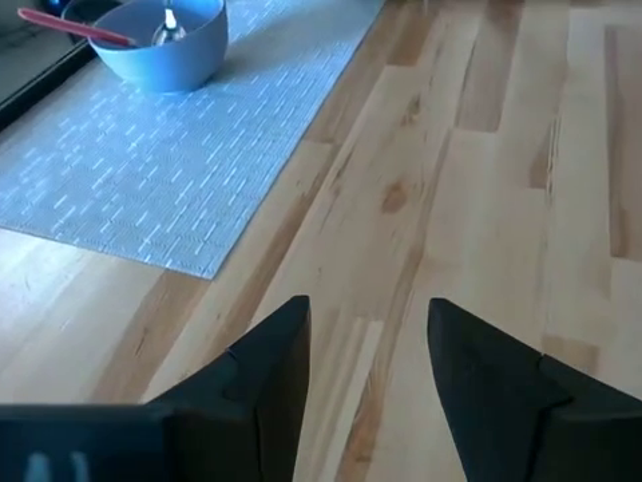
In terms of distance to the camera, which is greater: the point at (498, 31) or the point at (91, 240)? point at (498, 31)
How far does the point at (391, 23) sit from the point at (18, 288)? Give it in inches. 19.7
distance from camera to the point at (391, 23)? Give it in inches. 21.7
